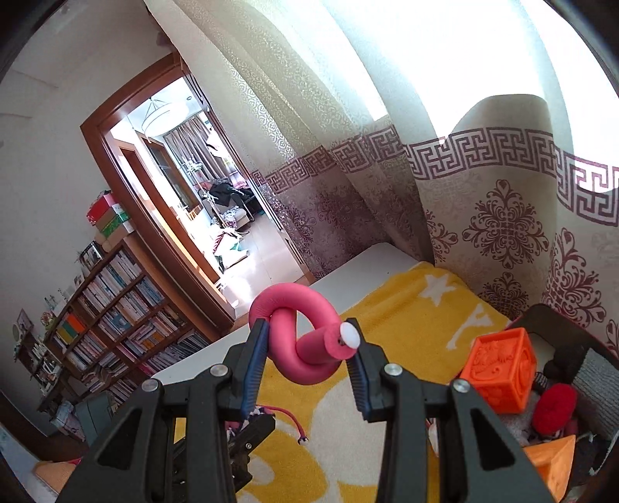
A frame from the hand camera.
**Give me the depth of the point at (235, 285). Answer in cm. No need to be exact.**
about 263 cm

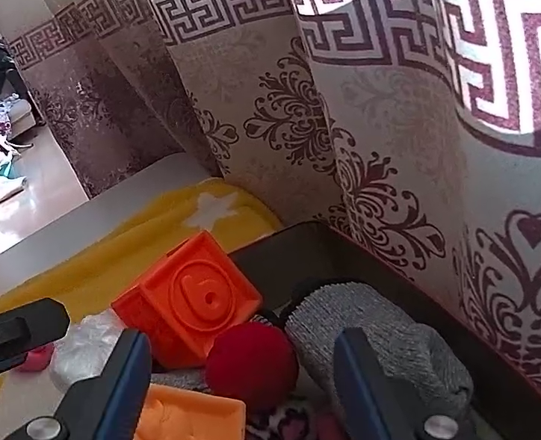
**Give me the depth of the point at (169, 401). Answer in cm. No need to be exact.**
about 15 cm

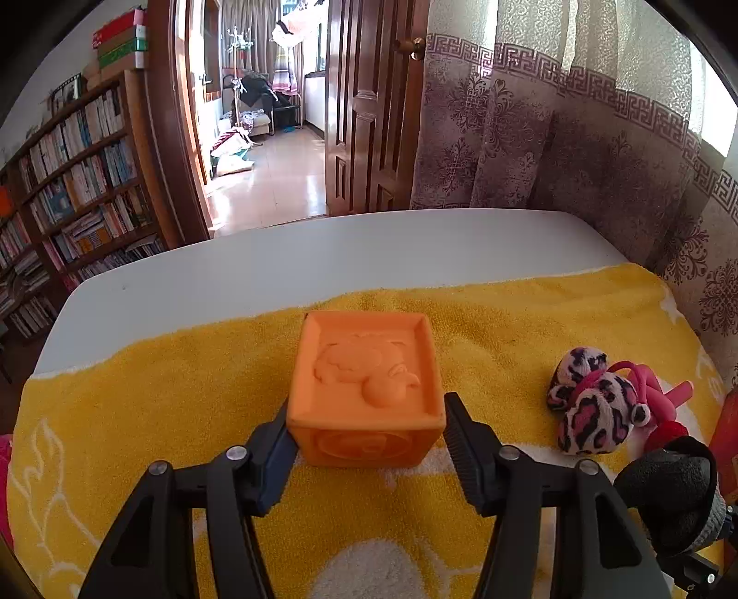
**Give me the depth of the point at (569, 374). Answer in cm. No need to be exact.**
about 13 cm

